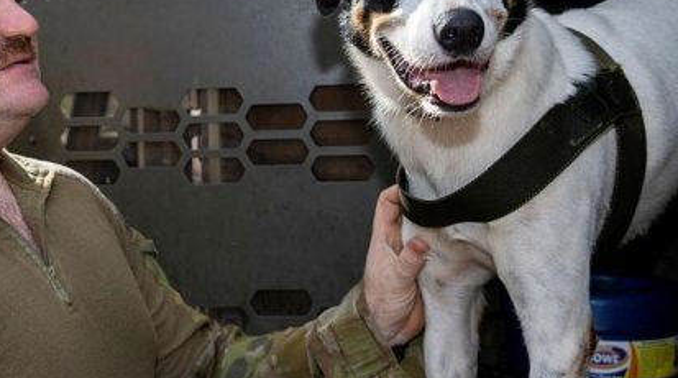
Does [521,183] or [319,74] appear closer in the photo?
[521,183]

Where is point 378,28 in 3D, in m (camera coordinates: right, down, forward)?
(0.07, -0.31, 2.35)

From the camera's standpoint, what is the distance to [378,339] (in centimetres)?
230

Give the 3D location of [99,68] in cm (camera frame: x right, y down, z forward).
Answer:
(-54, -27, 271)

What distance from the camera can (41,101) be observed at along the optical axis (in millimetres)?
2047

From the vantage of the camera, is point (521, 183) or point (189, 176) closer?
point (521, 183)

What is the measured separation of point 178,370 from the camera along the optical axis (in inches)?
95.0

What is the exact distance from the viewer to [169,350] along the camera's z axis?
2.39 m

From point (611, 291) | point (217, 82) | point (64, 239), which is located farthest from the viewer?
point (611, 291)

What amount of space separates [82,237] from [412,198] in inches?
24.6

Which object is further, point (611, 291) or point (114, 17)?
point (611, 291)

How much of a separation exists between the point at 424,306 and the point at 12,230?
35.2 inches

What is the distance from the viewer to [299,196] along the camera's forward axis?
2.70 metres

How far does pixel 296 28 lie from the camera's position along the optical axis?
2679mm

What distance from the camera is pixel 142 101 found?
2.70 metres

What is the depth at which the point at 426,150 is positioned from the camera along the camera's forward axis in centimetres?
237

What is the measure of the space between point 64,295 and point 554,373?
2.96 feet

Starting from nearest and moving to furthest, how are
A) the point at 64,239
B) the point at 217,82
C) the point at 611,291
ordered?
the point at 64,239 → the point at 217,82 → the point at 611,291

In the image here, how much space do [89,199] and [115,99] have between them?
458mm

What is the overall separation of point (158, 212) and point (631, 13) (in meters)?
1.14

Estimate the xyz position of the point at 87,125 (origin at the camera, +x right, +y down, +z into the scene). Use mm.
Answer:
(-578, -145, 2785)

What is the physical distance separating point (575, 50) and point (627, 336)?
1.10 m

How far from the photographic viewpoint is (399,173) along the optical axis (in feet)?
8.03
